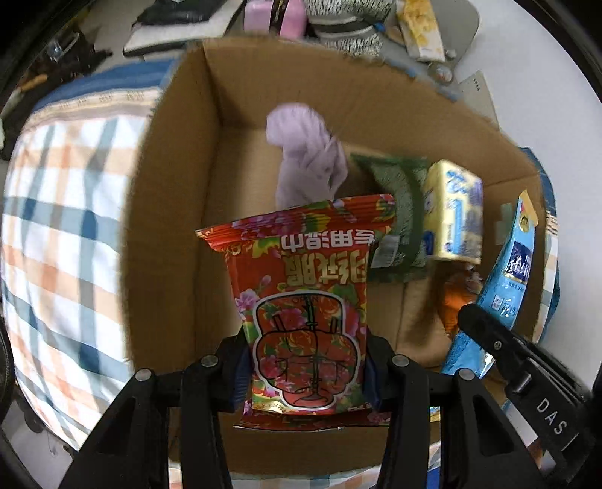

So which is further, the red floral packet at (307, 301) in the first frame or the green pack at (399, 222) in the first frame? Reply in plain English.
The green pack is the more distant one.

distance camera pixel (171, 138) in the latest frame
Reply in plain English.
I'd say 9.6 cm.

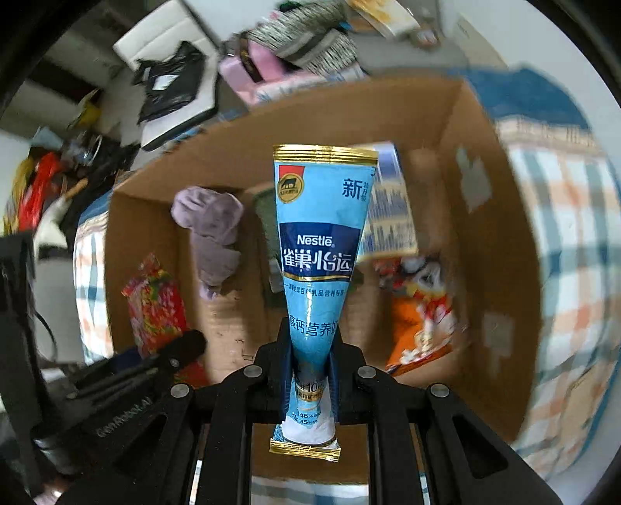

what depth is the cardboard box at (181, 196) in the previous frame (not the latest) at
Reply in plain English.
Around 12.6 cm.

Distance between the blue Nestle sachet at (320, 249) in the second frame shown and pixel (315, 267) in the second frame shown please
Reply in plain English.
About 0.6 cm apart.

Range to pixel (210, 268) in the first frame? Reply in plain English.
Close to 17.9 cm.

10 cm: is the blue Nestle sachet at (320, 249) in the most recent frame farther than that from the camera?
no

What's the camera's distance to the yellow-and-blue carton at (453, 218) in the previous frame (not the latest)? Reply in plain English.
17.0 cm.

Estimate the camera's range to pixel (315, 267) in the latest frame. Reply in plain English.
Its depth is about 7.5 cm.

